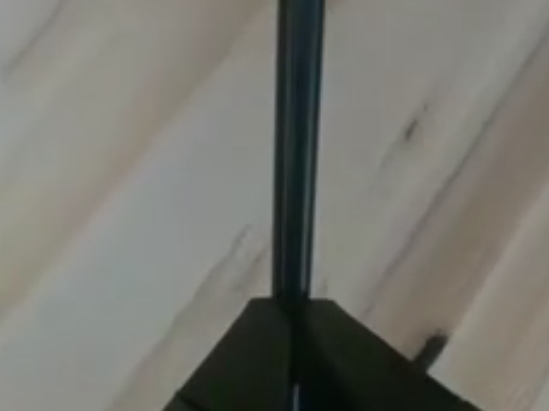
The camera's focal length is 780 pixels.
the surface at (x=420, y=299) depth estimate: 29.6 cm
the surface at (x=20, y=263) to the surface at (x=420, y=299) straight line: 14.5 cm
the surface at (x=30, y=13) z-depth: 26.3 cm
